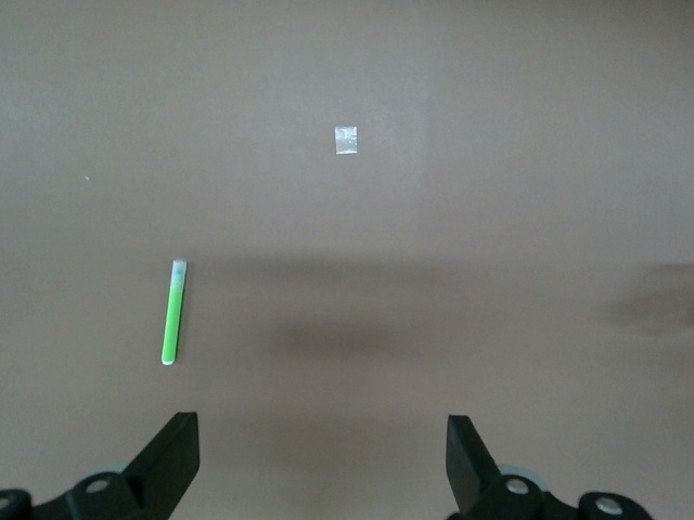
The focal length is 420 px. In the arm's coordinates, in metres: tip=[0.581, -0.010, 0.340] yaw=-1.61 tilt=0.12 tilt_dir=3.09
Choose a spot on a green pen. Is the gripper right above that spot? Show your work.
Green pen: at (179, 268)
Going straight down, the gripper lands at: (342, 255)
Error right in the picture ≈ -0.197 m
Error up in the picture ≈ -0.011 m
Picture right, in the arm's axes = (cos(yaw), sin(yaw)) = (cos(-1.61), sin(-1.61)) = (-0.039, -0.999)
Picture up, in the arm's axes = (-sin(yaw), cos(yaw)) = (0.999, -0.039)
Move = error right × picture right + error up × picture up = -0.197 × (-0.039, -0.999) + (-0.011) × (0.999, -0.039) = (-0.003, 0.197) m
Target = tip + move = (0.581, -0.010) + (-0.003, 0.197) = (0.578, 0.187) m
Distance to move = √((-0.003)² + 0.197²) = 0.197 m
Lined up (within 0.02 m)? 0.197 ≥ 0.02, so no
